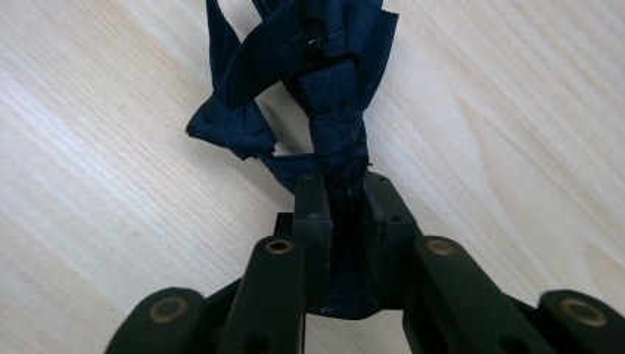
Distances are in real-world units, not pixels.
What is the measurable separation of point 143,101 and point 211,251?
0.062 meters

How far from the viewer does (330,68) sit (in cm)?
8.6

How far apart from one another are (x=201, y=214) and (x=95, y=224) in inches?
1.48

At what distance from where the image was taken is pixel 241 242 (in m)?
0.123

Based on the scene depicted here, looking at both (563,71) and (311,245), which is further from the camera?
(563,71)

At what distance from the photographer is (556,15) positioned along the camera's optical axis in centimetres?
14.4

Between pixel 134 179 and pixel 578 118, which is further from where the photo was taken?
pixel 578 118

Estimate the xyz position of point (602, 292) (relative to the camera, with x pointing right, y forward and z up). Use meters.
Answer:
(0.132, 0.145, -0.053)

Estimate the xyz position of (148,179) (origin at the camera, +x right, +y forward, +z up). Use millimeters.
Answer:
(-61, 119, -1)

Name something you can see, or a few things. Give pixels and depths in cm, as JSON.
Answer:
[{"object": "dark blue cloth strap", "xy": [325, 89], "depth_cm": 8.8}]

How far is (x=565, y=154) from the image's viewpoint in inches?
5.64

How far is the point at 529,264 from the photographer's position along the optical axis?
0.460 ft

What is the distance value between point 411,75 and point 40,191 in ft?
0.487

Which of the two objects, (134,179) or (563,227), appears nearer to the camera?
(134,179)

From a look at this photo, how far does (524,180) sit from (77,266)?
0.183 meters

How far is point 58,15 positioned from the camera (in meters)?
0.116

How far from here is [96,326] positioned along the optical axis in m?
0.116

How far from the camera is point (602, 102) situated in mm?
147
